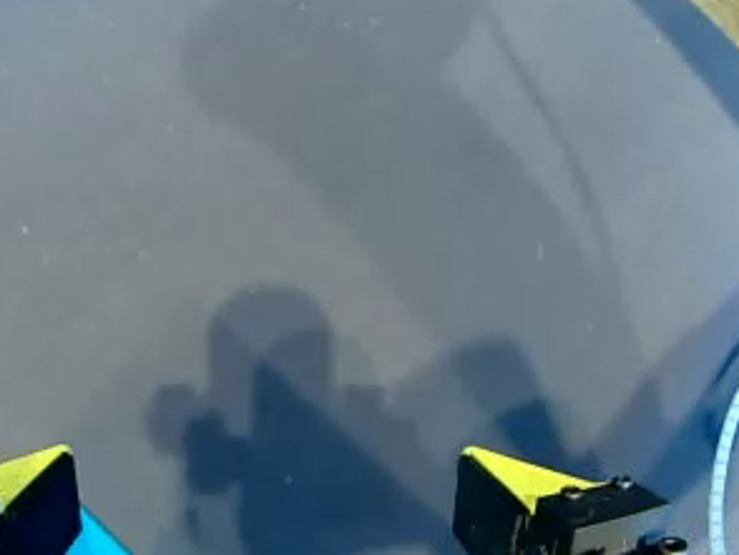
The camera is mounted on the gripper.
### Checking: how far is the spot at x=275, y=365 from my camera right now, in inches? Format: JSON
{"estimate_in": 11.6}

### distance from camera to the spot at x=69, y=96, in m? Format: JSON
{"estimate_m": 0.305}

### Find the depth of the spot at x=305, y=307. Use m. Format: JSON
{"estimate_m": 0.302}

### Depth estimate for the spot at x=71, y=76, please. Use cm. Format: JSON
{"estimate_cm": 30.8}

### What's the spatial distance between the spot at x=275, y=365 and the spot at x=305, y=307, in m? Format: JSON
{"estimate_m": 0.037}

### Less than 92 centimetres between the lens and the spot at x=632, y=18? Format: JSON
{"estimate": true}

